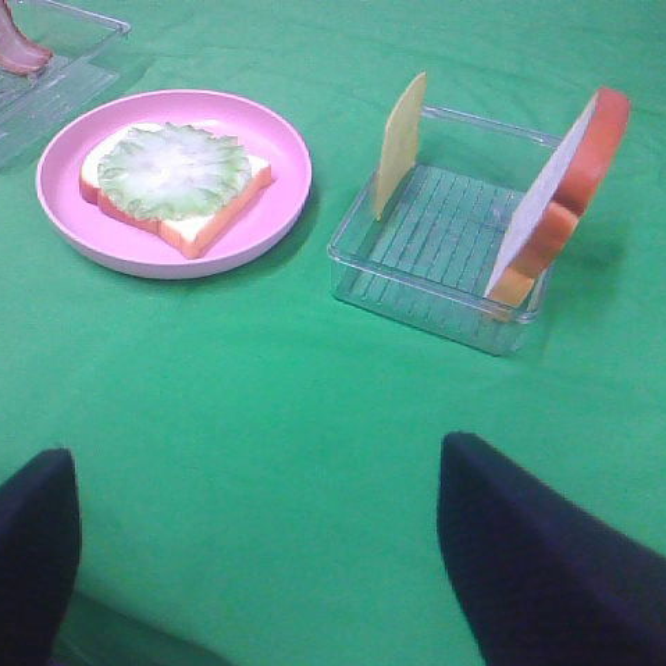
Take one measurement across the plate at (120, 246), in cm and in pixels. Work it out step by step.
Actual size: about 20.0 cm
Edges: (36, 184), (309, 184)
Size in the image = 309 - 36 = 273 px
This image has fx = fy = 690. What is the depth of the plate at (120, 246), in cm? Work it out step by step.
Distance = focal length * actual size / size in the image = 690 * 20.0 / 273 = 50.5 cm
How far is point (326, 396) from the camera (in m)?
0.42
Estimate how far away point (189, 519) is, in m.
0.37
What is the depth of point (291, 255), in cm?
50.1
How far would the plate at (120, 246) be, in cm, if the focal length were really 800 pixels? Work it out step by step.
Distance = focal length * actual size / size in the image = 800 * 20.0 / 273 = 58.6 cm
